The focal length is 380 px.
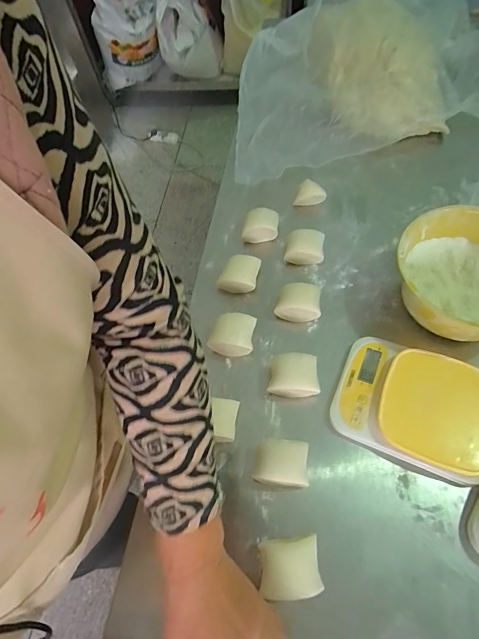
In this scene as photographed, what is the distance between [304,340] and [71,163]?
0.44m

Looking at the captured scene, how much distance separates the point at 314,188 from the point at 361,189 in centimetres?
8.8

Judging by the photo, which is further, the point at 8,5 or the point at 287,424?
the point at 287,424

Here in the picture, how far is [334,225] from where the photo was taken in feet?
2.22

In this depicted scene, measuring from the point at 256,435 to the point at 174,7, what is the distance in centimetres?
203.4

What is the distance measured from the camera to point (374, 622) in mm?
409

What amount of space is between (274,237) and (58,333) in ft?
1.75

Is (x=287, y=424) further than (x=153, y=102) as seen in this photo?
No

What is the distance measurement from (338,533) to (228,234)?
494mm

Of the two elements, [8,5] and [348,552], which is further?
[348,552]

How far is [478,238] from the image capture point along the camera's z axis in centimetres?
58.2

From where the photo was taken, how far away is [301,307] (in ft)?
1.86

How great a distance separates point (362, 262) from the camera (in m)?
0.63

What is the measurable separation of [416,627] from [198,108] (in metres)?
2.33

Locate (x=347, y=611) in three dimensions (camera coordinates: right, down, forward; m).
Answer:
(0.117, 0.315, 0.414)

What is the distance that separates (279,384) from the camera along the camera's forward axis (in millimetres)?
513

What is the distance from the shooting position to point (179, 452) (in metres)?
0.32

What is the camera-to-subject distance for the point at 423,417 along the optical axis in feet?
1.56

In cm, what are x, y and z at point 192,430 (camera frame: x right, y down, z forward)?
(-4.0, 9.4, 32.6)

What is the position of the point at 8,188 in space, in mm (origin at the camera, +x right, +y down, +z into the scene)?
(-87, -49, 145)

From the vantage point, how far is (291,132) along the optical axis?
779 millimetres

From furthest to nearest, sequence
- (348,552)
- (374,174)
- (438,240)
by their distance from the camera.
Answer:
(374,174) → (438,240) → (348,552)

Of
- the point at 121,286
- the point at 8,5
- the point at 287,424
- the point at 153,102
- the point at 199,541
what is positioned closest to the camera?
the point at 8,5
